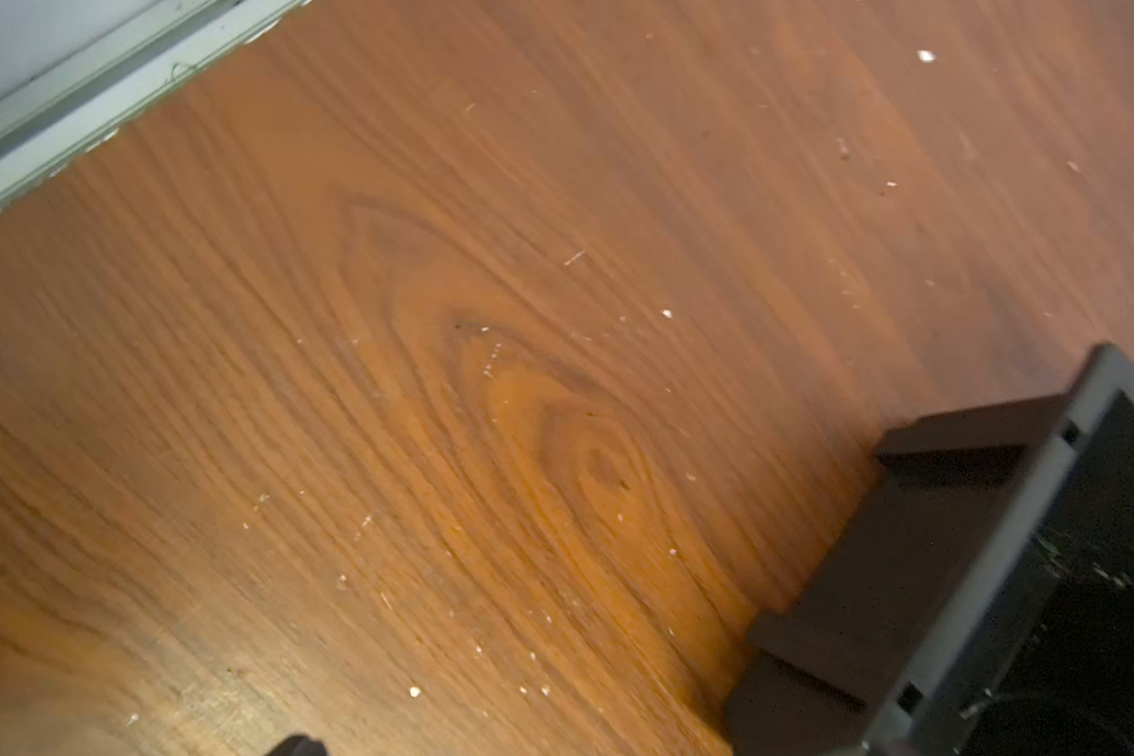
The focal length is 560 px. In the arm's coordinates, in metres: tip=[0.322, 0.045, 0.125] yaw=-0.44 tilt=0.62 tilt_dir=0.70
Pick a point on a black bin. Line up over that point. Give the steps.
Black bin: at (1004, 703)
Spot straight below the gripper: (499, 612)
Offset right in the image ≈ 0.210 m
Offset up in the image ≈ -0.044 m
Image right, in the arm's axes = (cos(yaw), sin(yaw)) = (cos(-0.44), sin(-0.44)) = (0.905, -0.426)
Image up, in the arm's axes = (-sin(yaw), cos(yaw)) = (0.426, 0.905)
Move = offset right · image right + offset up · image up = 0.210 · (0.905, -0.426) + (-0.044) · (0.426, 0.905) = (0.171, -0.129) m
New position = tip + move = (0.322, 0.045) + (0.171, -0.129) = (0.493, -0.084) m
Length of the move = √(0.171² + (-0.129)²) = 0.214 m
Already lined up (within 0.02 m)? 0.214 ≥ 0.02, so no
